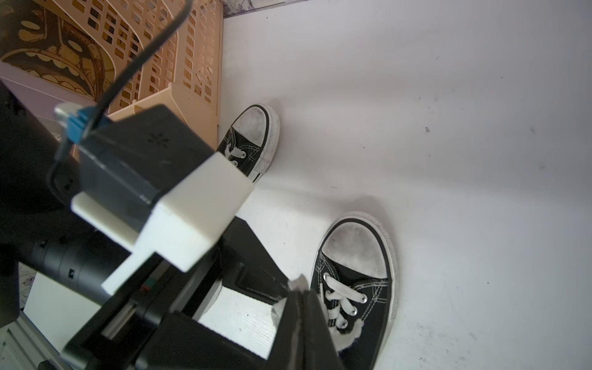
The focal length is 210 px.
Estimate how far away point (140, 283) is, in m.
0.103
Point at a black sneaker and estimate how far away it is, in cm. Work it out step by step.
Location: (249, 143)
Endpoints: (234, 121), (273, 154)
Apparent span = √((273 - 234)² + (154 - 121)²) = 51 px
Physical span ≈ 7.6 cm
Depth = focal length · physical span / apparent span = 210 · 7.6 / 51 = 31.3 cm
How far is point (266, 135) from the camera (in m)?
0.289
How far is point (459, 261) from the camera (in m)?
0.209
